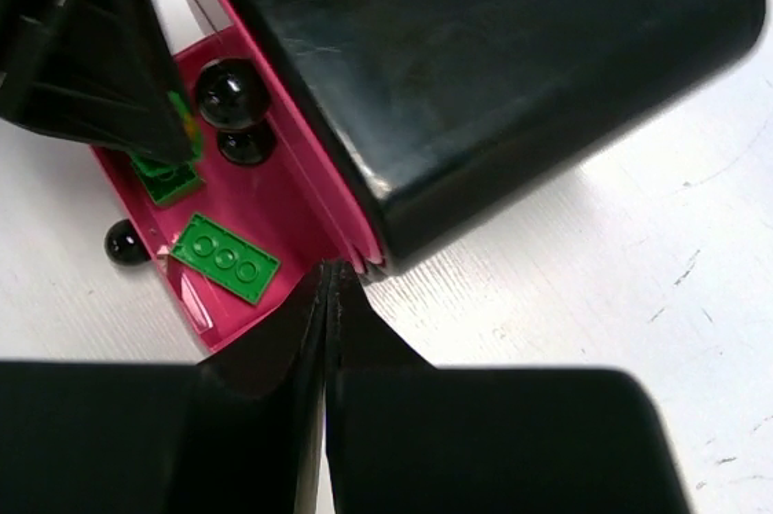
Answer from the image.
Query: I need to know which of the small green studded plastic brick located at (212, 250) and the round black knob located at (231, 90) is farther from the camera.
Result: small green studded plastic brick
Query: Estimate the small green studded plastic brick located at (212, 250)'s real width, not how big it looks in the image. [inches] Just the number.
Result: 1.2
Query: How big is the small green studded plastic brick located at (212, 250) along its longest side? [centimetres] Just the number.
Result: 6.4
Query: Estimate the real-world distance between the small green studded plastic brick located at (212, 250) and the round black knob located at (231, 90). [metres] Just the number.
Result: 0.150
